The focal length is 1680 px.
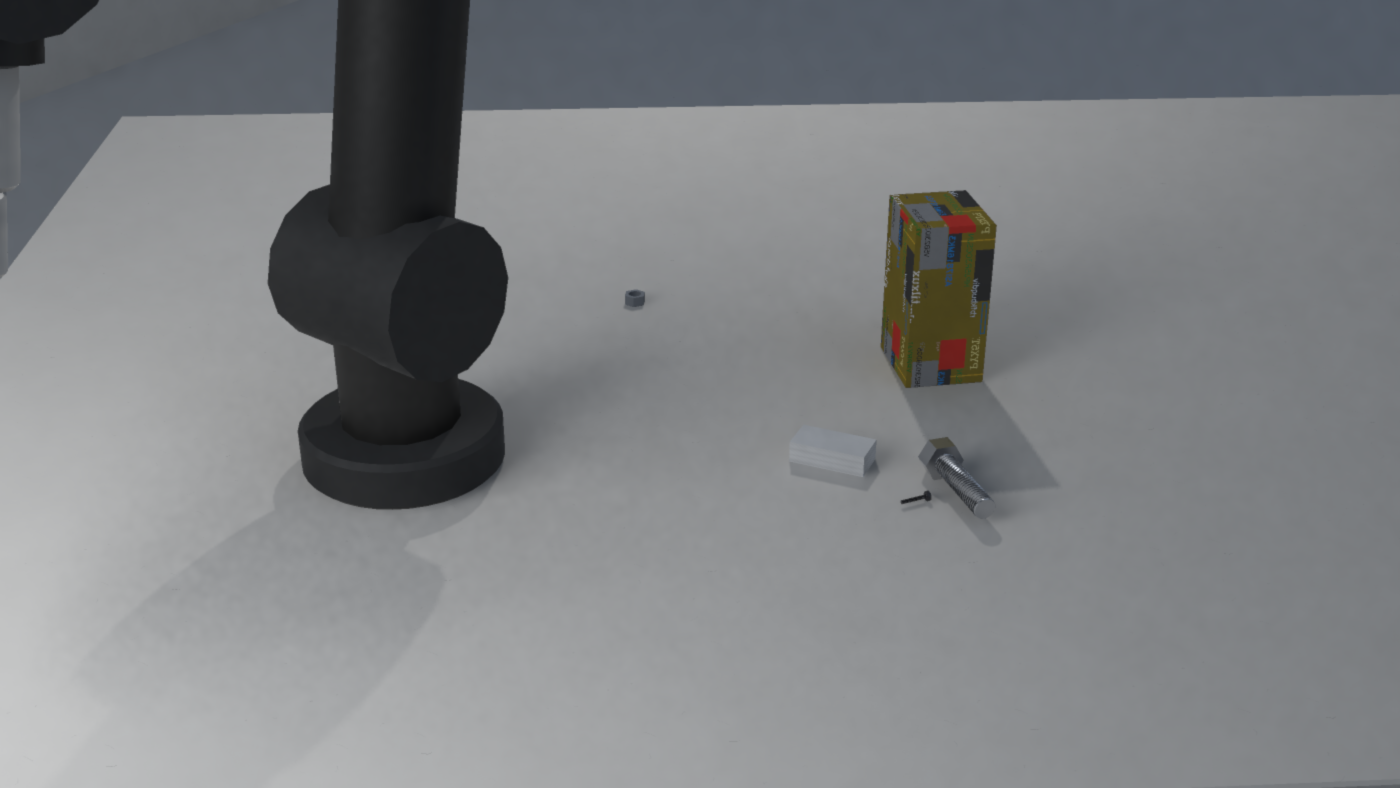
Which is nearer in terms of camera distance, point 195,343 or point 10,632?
point 10,632

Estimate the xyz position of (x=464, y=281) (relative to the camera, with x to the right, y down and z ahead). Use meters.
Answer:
(-0.154, -0.073, 1.098)

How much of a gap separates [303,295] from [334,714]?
0.296 meters

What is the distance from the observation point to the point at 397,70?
3.405ft

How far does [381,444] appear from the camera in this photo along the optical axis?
1137mm

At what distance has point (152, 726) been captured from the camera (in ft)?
3.045

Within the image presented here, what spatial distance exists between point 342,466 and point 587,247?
47.3 centimetres

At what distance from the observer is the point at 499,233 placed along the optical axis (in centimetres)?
156.2

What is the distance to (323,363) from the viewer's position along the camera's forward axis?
1.323m

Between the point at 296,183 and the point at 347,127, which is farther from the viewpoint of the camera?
the point at 296,183

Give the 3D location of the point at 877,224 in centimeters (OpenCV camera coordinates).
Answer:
(16.7, -16.0, 158.5)

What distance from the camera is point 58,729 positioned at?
0.926 metres

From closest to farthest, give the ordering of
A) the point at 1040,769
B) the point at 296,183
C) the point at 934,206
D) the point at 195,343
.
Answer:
the point at 1040,769 → the point at 934,206 → the point at 195,343 → the point at 296,183

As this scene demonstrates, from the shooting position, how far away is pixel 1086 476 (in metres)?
1.172

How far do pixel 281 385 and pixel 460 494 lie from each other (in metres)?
0.230

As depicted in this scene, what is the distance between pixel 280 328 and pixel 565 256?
0.885 ft

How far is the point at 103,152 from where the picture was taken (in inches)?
69.11
